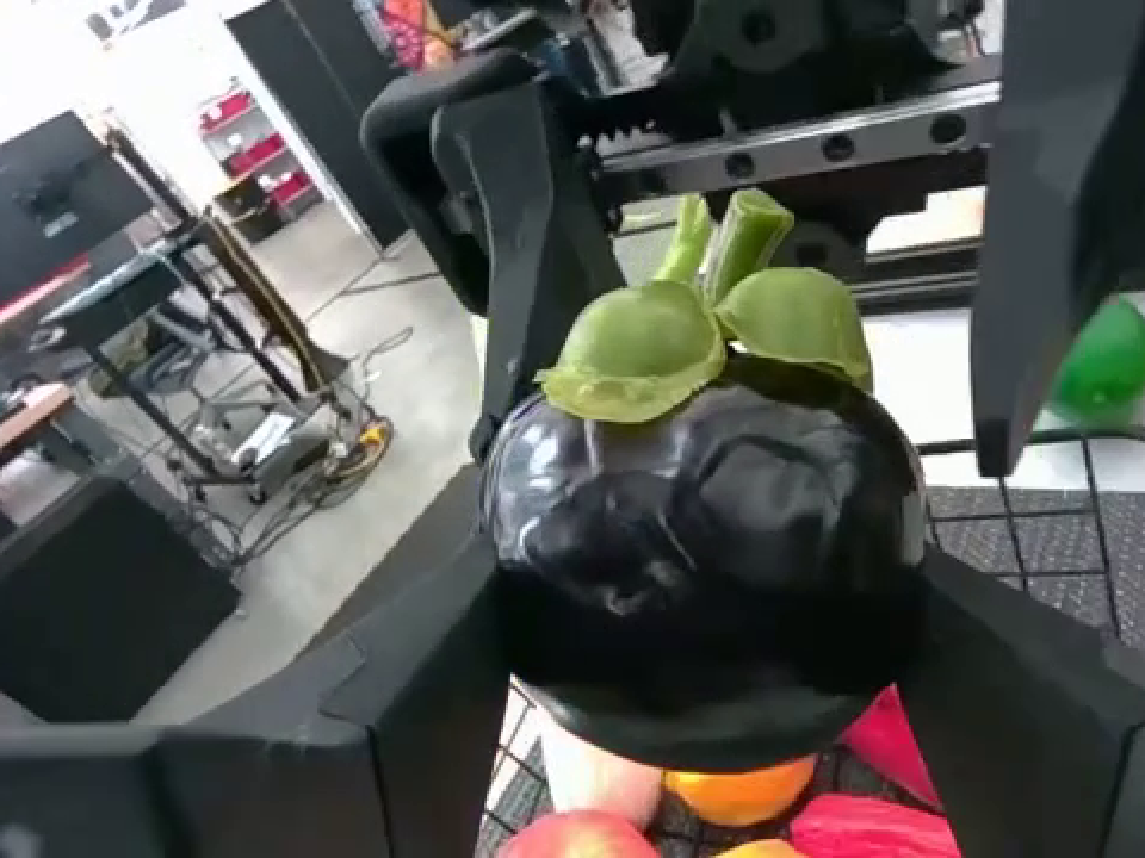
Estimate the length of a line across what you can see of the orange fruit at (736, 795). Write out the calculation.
True span ~ 5.1 cm
Opposite edges: (685, 802), (806, 788)
Apparent span = sqrt((806 - 685)**2 + (802 - 788)**2) = 122 px
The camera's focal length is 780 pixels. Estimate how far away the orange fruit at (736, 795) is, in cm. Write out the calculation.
Depth = focal length * true span / apparent span = 780 * 5.1 / 122 = 32.6 cm
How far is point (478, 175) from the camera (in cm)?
14.9
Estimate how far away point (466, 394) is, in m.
3.053
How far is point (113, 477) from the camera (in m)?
2.292
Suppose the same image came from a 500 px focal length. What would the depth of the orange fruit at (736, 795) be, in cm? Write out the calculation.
Depth = focal length * true span / apparent span = 500 * 5.1 / 122 = 20.9 cm
